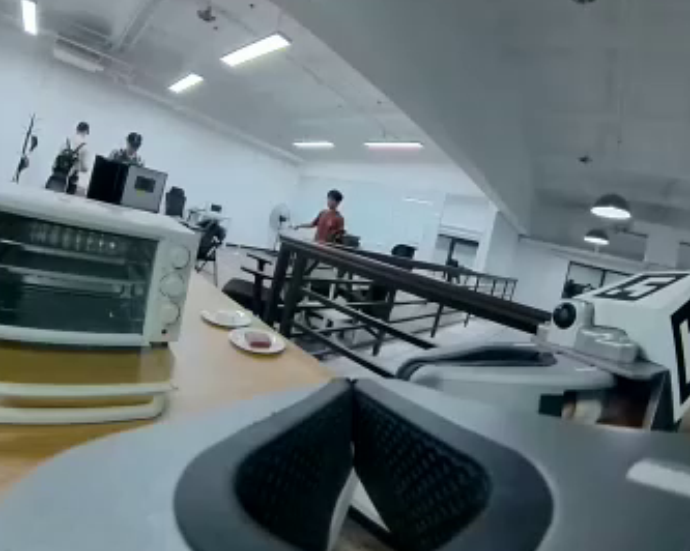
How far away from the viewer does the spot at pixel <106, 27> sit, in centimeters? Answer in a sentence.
The depth of the spot at pixel <106, 27> is 321.3 cm.
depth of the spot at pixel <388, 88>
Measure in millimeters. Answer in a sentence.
Looking through the camera, the spot at pixel <388, 88> is about 1989 mm away.
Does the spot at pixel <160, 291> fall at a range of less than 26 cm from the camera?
No
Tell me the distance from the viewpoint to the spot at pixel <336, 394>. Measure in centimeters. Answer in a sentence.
The spot at pixel <336, 394> sits 9.8 cm from the camera.
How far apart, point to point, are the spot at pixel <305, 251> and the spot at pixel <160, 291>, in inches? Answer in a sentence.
Measured in 3D, the distance from the spot at pixel <305, 251> to the spot at pixel <160, 291> is 38.7 in.
